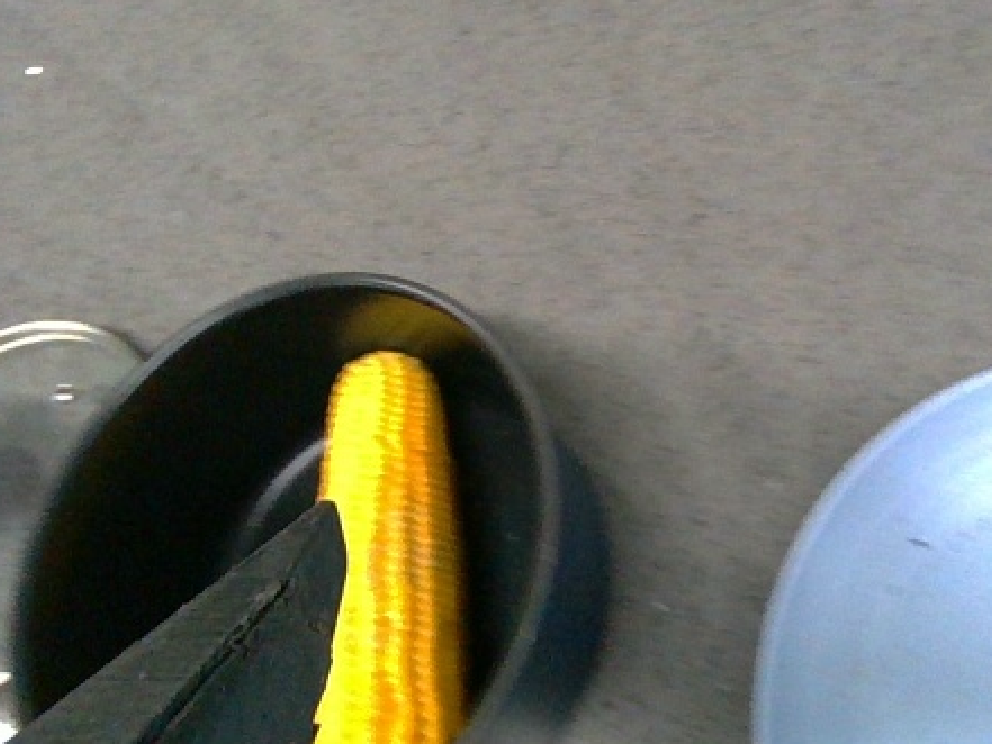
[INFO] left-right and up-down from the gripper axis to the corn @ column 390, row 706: left by 7 cm, down by 14 cm
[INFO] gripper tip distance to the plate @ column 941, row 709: 20 cm
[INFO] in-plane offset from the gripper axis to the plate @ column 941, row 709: right by 9 cm, down by 16 cm
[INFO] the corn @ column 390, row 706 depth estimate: 25 cm
